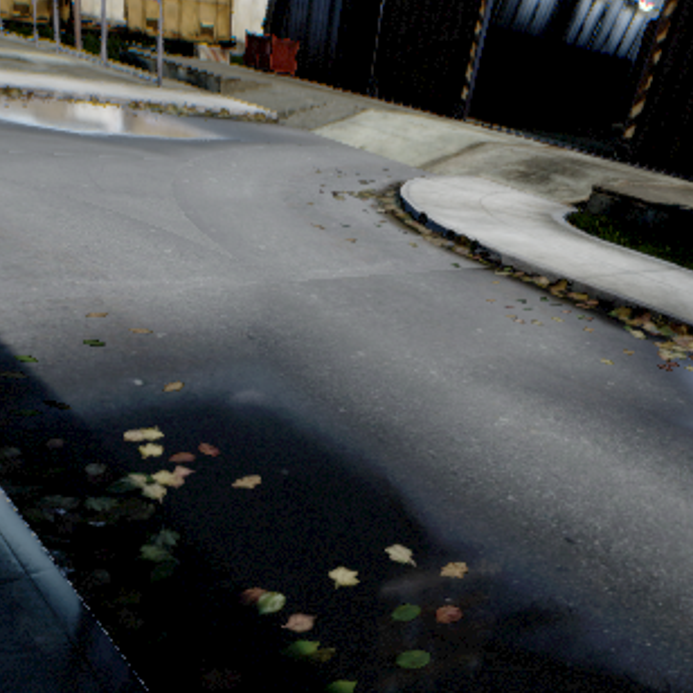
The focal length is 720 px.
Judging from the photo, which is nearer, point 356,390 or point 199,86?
point 356,390

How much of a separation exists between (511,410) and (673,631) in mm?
2502

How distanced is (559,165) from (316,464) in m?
15.0

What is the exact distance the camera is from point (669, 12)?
65.1 feet

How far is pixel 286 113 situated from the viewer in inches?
886

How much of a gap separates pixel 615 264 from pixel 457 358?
518 cm

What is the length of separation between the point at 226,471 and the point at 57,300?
298 cm

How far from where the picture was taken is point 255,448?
14.9 feet

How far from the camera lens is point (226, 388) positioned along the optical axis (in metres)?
5.29

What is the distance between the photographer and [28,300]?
6.25 meters

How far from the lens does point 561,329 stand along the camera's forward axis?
317 inches

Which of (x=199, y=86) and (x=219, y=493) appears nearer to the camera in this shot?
(x=219, y=493)

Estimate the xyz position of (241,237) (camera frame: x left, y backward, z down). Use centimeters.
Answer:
(130, -941, -127)

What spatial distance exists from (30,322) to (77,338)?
1.46 feet

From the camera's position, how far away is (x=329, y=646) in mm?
2988

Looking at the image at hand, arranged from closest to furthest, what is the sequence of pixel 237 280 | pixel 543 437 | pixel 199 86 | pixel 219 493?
pixel 219 493 < pixel 543 437 < pixel 237 280 < pixel 199 86

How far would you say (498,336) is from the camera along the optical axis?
24.5 ft

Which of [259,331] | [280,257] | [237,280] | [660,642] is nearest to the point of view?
[660,642]

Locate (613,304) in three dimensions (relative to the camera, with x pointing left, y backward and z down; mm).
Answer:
(-3286, -9119, -447)

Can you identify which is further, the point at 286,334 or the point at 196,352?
the point at 286,334

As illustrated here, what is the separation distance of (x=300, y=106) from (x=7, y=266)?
1721 centimetres

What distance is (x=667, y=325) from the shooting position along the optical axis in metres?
8.59

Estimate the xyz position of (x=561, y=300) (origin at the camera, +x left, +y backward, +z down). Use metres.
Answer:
(-2.67, -9.21, -0.51)
